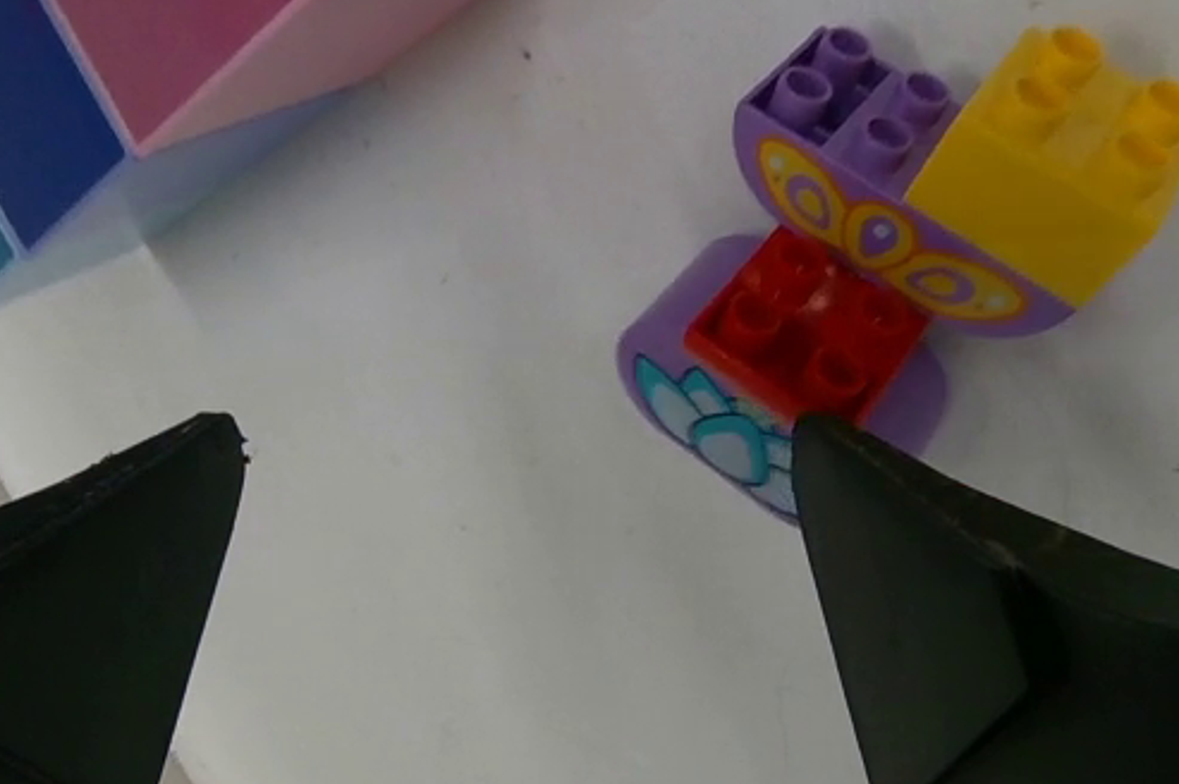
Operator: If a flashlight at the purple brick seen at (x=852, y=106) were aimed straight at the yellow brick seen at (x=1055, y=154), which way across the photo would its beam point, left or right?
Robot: Right.
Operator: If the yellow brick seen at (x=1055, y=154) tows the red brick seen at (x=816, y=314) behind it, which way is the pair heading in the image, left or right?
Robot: Right.
